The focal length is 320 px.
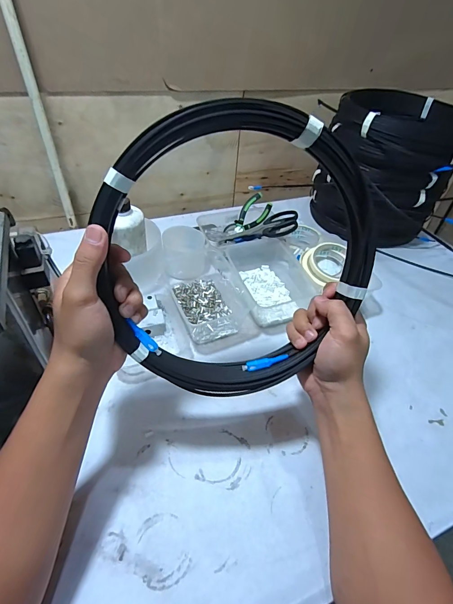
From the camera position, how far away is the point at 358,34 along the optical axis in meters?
0.79

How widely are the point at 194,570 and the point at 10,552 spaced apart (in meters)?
0.18

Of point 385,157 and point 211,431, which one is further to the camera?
point 385,157

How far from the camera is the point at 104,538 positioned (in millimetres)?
340

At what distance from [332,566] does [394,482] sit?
4.03 inches

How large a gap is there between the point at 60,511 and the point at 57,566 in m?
0.10

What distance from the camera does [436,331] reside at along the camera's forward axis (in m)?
0.58

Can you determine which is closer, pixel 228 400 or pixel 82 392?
pixel 82 392

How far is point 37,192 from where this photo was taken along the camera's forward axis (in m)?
0.73

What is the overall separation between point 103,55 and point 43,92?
141 millimetres

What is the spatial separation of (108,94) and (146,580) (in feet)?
2.74

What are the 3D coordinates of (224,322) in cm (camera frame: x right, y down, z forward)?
(-0.3, 3.6, 56.3)

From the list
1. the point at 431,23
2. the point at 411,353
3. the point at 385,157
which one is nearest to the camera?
the point at 411,353

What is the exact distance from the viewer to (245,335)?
0.56 meters

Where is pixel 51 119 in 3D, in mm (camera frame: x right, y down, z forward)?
(-366, -383, 671)

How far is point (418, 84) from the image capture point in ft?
3.09

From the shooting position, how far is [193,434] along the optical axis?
0.43 meters

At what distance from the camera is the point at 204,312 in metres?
0.57

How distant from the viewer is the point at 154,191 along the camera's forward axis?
86.8 centimetres

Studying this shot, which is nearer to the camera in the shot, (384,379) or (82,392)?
(82,392)

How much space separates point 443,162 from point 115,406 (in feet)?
2.37

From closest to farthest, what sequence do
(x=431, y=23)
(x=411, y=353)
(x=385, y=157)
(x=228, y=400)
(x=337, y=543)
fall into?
1. (x=337, y=543)
2. (x=228, y=400)
3. (x=411, y=353)
4. (x=385, y=157)
5. (x=431, y=23)

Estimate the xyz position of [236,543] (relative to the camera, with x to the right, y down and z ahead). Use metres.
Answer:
(0.010, 0.259, 0.343)
